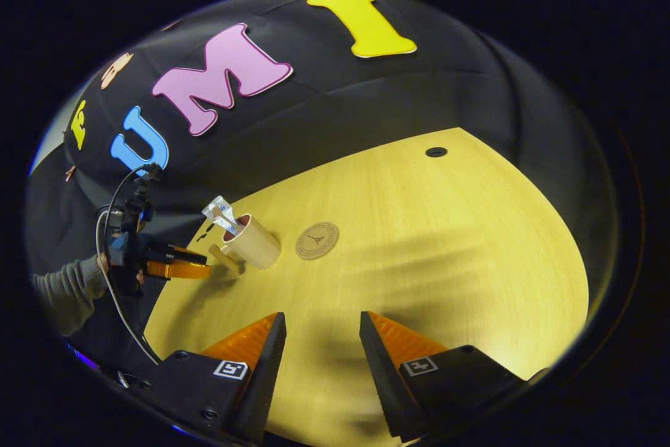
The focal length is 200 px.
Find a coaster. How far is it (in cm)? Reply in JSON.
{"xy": [318, 239], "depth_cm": 36.5}
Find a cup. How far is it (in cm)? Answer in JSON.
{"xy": [254, 244], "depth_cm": 35.4}
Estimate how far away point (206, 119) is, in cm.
43.7
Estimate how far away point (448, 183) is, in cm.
29.2
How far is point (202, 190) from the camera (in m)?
0.702
